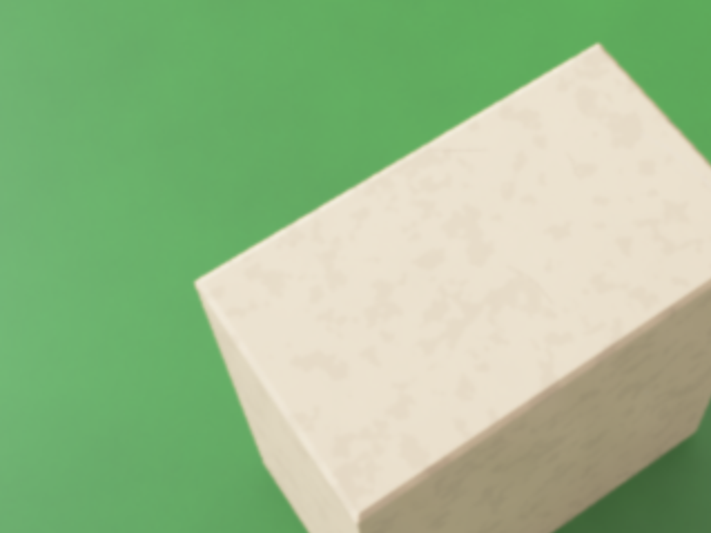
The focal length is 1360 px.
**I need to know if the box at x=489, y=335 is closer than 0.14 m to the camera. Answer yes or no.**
no

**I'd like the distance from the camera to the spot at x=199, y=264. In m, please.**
0.27 m

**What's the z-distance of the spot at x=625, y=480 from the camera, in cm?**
24 cm

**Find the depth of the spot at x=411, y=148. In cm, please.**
27 cm

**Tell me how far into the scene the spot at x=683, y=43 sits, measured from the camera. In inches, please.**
11 in

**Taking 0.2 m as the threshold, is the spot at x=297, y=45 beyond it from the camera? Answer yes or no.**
yes

